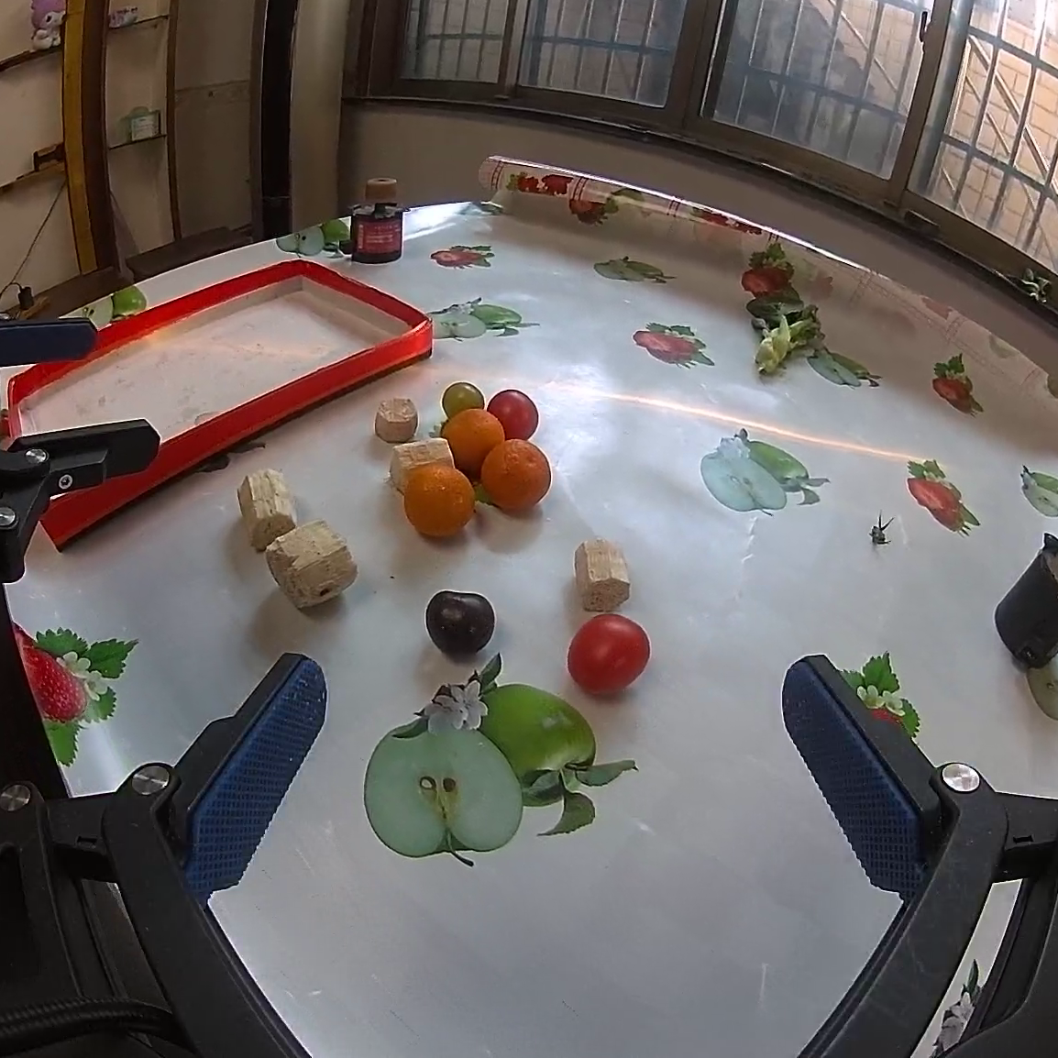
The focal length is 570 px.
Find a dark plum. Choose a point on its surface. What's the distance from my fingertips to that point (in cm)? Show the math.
Where the fingertips would meet: at (555, 653), depth ≈ 12.9 cm
Dark plum: at (459, 623), depth ≈ 21.8 cm
Forward = object depth − fingertip depth = 21.8 − 12.9 = 8.9 cm
Right of the fingertips ≈ -3.7 cm
Down from the fingertips ≈ 1.3 cm
Distance = √(forward² + right² + down²) = √(8.9² + (-3.7)² + 1.3²) = 9.7 cm
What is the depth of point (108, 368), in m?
0.349
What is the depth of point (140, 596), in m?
0.218
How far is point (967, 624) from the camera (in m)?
0.277
